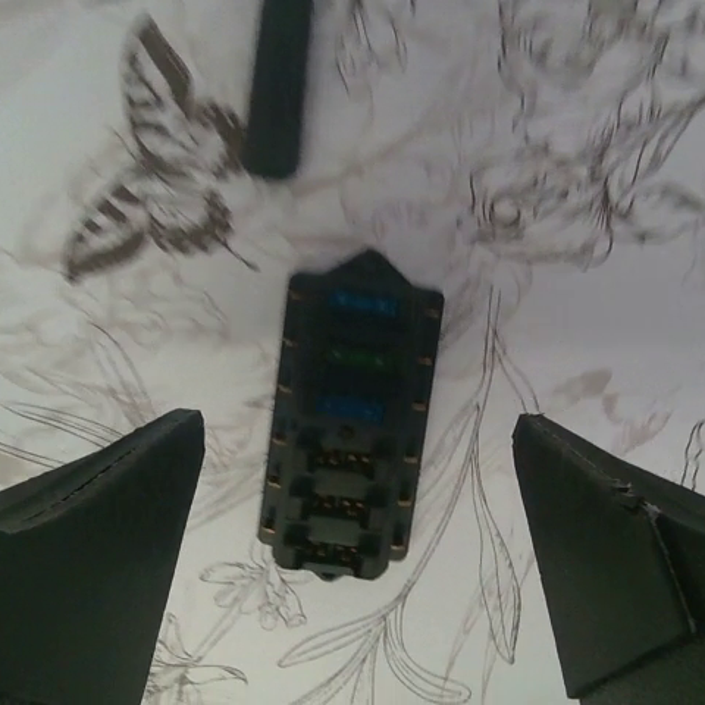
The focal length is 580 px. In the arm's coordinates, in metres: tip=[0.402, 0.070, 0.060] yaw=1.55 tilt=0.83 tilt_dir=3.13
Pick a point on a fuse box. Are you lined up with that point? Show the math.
Fuse box: at (348, 419)
Going straight down, the gripper lands at: (349, 411)
Offset right in the image ~ -0.001 m
Offset up in the image ~ -0.002 m
Image right, in the arm's axes = (cos(yaw), sin(yaw)) = (cos(1.55), sin(1.55)) = (0.021, 1.000)
Image up, in the arm's axes = (-sin(yaw), cos(yaw)) = (-1.000, 0.021)
Move = offset right * image right + offset up * image up = -0.001 * (0.021, 1.000) + (-0.002) * (-1.000, 0.021) = (0.002, -0.001) m
Target = tip + move = (0.402, 0.070) + (0.002, -0.001) = (0.404, 0.069) m
Length of the move = sqrt(0.002**2 + (-0.001)**2) = 0.002 m
Lined up (within 0.02 m)? 0.002 < 0.02, so yes
